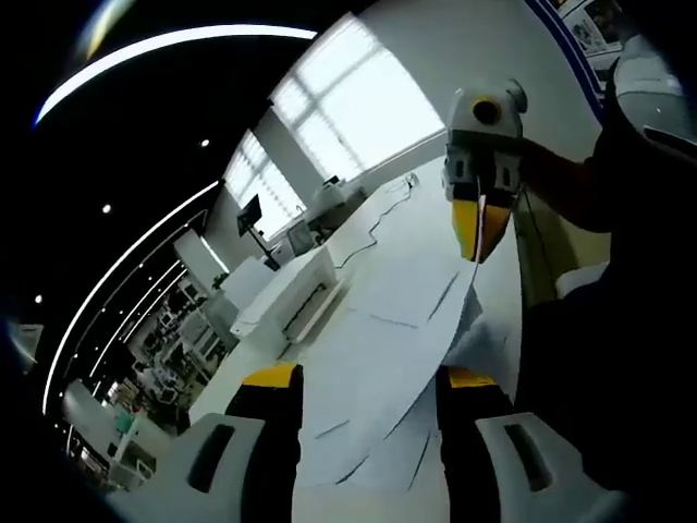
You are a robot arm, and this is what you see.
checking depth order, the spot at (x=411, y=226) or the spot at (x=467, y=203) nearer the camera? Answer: spot at (x=467, y=203)
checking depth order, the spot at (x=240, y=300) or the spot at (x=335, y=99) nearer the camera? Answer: spot at (x=240, y=300)
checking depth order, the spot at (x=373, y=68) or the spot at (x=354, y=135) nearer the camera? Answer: spot at (x=373, y=68)
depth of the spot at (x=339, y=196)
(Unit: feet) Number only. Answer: 8.4
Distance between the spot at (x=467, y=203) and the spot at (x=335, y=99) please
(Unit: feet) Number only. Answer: 9.2
